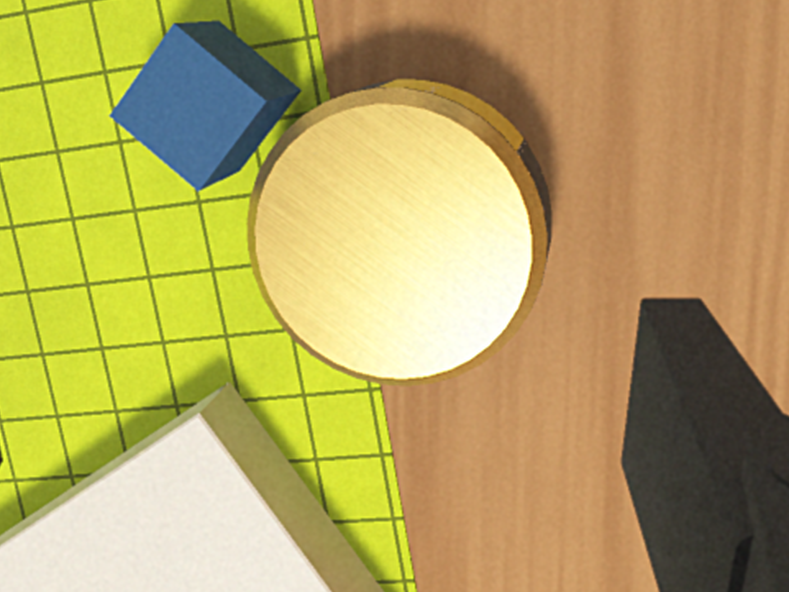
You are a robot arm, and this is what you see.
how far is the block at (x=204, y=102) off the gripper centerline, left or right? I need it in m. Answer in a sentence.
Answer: The left/right gap between the gripper fingers and the block at (x=204, y=102) measures 0.05 m left.
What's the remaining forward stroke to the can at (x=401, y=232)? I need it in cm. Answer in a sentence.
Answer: The fingertips would draw level with the can at (x=401, y=232) after a forward move of 15 cm.
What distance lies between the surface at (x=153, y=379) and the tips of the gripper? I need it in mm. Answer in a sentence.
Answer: The Euclidean distance from the gripper fingertips to the surface at (x=153, y=379) is 245 mm.
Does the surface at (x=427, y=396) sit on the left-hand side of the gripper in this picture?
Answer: no
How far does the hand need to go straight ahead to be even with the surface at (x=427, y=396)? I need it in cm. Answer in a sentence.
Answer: The surface at (x=427, y=396) lies ahead of the gripper tips, along the gripper axis, by 17 cm.
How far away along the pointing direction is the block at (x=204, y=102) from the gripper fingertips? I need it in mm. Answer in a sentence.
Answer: The forward distance from the fingertips along the tool axis to the block at (x=204, y=102) is 175 mm.
